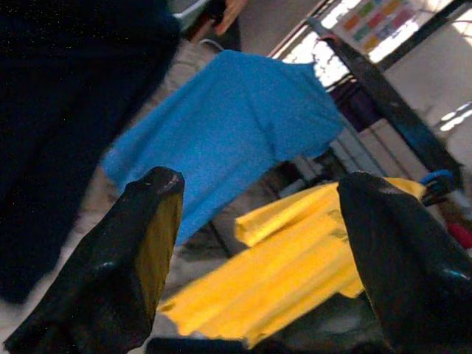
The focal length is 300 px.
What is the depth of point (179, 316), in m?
0.780
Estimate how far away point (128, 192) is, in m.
0.080
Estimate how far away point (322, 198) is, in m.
0.586
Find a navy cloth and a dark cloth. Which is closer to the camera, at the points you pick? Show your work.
Navy cloth: pixel (253, 112), depth: about 79.1 cm
Dark cloth: pixel (389, 221), depth: about 7.0 cm
Depths: 7.0 < 79.1
Closer: dark cloth
